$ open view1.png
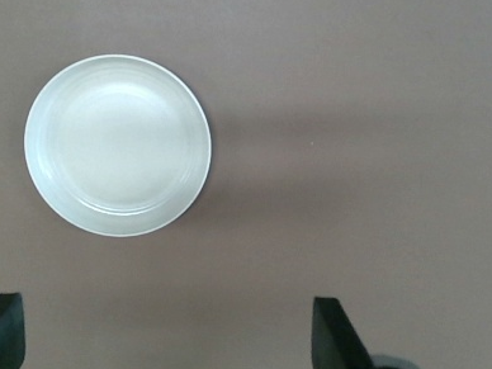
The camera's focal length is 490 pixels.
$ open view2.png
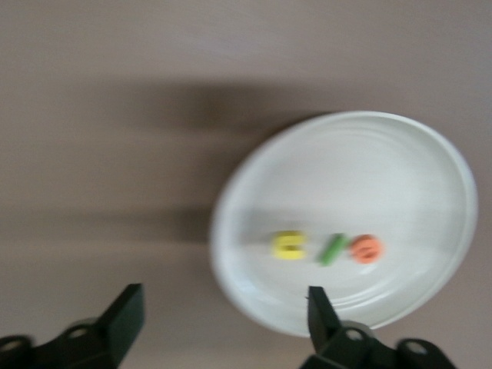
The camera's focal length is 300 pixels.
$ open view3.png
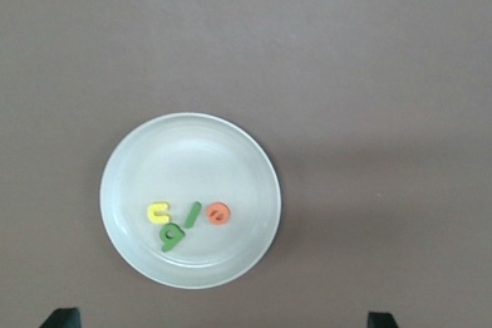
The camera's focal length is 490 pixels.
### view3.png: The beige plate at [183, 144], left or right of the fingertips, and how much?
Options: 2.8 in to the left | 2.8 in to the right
2.8 in to the left

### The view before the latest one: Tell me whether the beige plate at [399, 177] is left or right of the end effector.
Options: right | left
right

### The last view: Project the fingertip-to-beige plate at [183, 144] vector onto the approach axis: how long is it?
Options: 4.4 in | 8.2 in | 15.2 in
15.2 in

